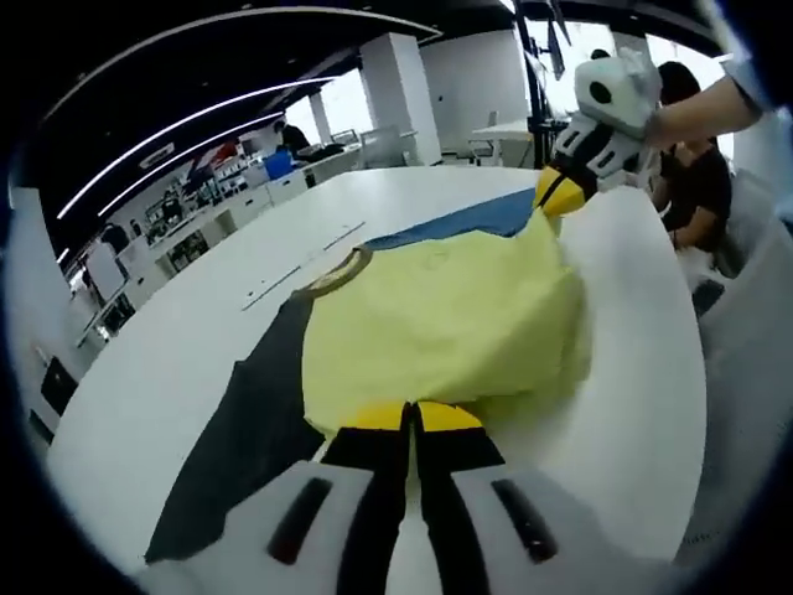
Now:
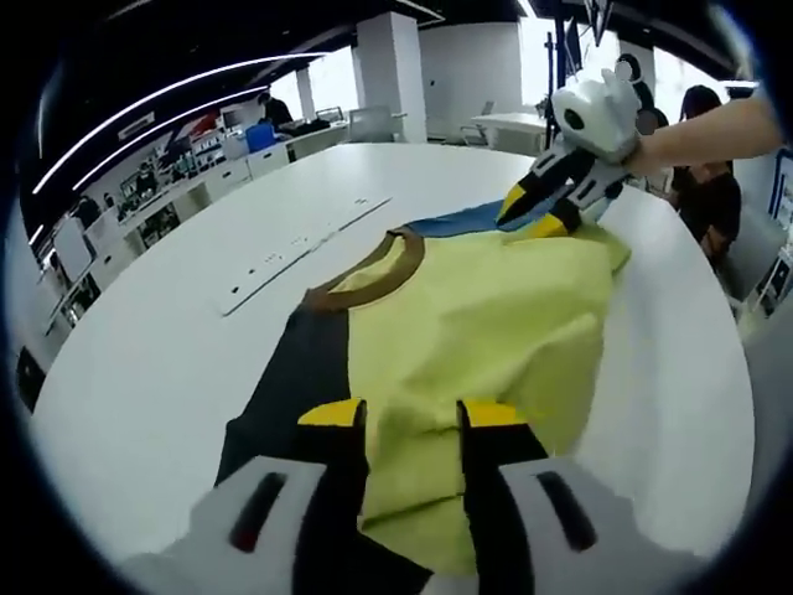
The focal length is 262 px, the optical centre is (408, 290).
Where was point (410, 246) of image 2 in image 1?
[363, 257]
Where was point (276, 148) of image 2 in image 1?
[294, 175]
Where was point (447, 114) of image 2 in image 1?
[458, 128]
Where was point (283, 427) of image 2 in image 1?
[265, 363]
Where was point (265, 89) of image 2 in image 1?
[280, 116]
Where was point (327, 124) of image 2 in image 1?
[341, 148]
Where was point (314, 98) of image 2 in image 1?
[328, 122]
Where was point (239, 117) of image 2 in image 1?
[258, 144]
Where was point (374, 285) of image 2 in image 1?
[332, 284]
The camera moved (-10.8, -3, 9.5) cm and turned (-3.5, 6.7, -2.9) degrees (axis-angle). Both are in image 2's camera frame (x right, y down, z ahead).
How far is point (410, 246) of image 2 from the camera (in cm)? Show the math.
Same point in image 1: (363, 257)
Lens distortion: small
Without the rotation = (363, 257) rotated by (3.5, -6.7, 2.9) degrees = (332, 236)
Disparity in x = 332 - 410 = -78 px
Pixels from centre = 332 - 408 = -76 px
Depth = (focal length × move right - pixels from centre × move ahead) / disparity = (262 × (-10.8) - (-76) × 9.5) / (-78) = (-2829.6 - (-722)) / (-78) = -2107.6 / (-78) = 27.0 cm
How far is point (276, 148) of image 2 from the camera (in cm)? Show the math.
Same point in image 1: (294, 175)
Lens distortion: too large to triangulate
Depth ≈ 180.5 cm
